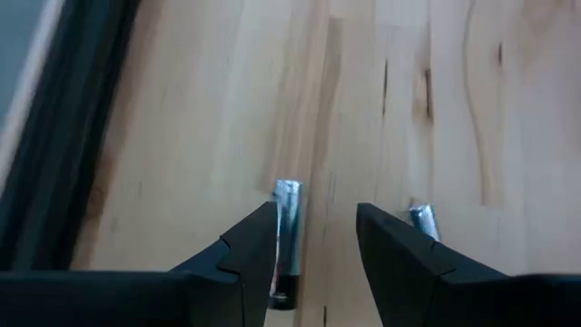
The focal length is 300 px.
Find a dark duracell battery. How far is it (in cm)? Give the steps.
Location: (287, 194)
Edges: (284, 309), (288, 180)
Apparent size = sqrt((288 - 284)^2 + (309 - 180)^2) = 129 px
Physical size ≈ 5.2 cm
Distance from the camera = focal length * physical size / apparent size = 300 * 5.2 / 129 = 12.1 cm
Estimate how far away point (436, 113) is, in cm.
13.7
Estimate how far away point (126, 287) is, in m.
0.035
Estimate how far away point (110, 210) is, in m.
0.125
